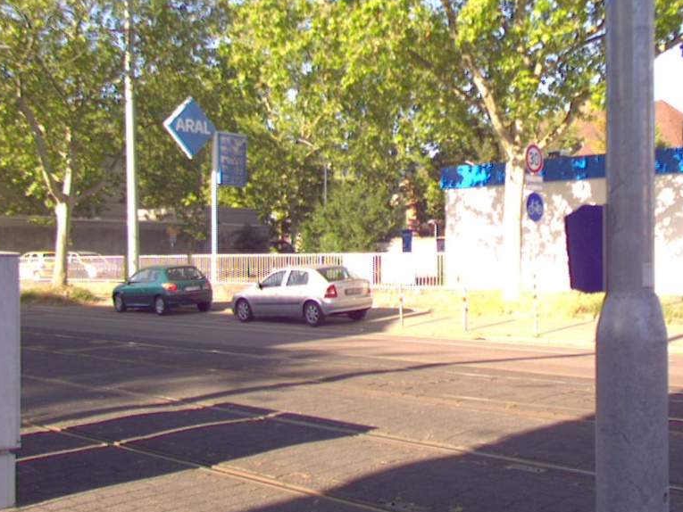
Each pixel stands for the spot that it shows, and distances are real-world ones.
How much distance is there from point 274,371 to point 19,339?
19.5ft

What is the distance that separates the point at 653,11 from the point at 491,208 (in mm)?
26120

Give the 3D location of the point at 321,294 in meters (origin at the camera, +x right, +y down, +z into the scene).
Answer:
(-0.43, 0.89, 21.11)

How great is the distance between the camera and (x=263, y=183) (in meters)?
62.4

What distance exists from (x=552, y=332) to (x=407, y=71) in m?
7.52

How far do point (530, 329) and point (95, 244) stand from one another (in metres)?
36.7

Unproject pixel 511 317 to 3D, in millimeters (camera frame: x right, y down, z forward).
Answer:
(4017, 1397, 20744)

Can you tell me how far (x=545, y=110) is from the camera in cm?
2062

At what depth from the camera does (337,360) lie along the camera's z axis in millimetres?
12046

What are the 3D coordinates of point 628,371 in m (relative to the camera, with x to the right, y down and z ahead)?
(3.63, 1.42, 11.10)

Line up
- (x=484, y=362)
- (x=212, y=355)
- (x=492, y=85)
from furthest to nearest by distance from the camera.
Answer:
1. (x=492, y=85)
2. (x=212, y=355)
3. (x=484, y=362)

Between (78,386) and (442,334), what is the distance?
33.1 ft

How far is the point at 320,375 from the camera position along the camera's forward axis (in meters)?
10.5

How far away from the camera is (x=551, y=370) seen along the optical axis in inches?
436

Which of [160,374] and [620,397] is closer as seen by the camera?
[620,397]

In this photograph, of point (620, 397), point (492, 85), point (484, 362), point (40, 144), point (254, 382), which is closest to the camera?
point (620, 397)

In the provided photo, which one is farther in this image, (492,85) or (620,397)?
(492,85)

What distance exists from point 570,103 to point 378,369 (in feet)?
34.4

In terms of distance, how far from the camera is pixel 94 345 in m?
14.9

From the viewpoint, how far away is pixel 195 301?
2620cm

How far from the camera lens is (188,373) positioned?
430 inches

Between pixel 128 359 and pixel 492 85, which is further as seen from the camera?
pixel 492 85

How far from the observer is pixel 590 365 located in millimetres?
12031
